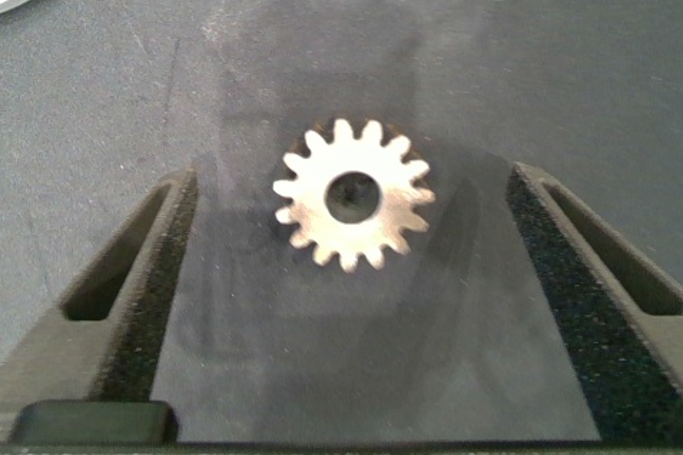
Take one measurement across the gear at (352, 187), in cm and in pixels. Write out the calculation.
Real size ≈ 3.7 cm
Edges: (343, 119), (362, 253)
Size in the image = √((362 - 343)² + (253 - 119)²) = 135 px
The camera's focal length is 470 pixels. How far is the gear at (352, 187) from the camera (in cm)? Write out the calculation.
Depth = focal length · real size / size in the image = 470 · 3.7 / 135 = 12.9 cm
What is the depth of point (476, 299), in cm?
15.8
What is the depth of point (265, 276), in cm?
15.9
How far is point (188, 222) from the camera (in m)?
0.120
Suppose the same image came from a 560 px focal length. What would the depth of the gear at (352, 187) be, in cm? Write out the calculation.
Depth = focal length · real size / size in the image = 560 · 3.7 / 135 = 15.3 cm
